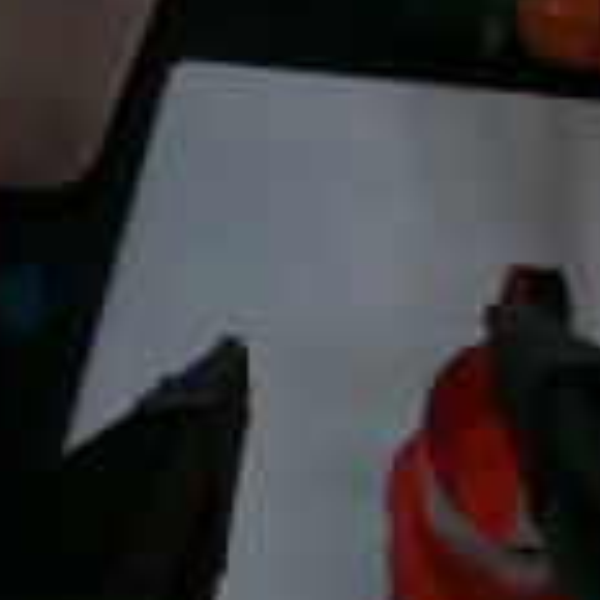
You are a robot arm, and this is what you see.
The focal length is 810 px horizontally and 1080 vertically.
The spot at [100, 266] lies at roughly 310 millimeters from the camera.
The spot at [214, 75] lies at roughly 364 millimeters from the camera.
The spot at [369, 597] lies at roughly 242 millimeters from the camera.
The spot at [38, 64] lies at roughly 370 millimeters from the camera.
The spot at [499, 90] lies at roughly 358 millimeters from the camera.
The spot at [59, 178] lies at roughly 323 millimeters from the camera.
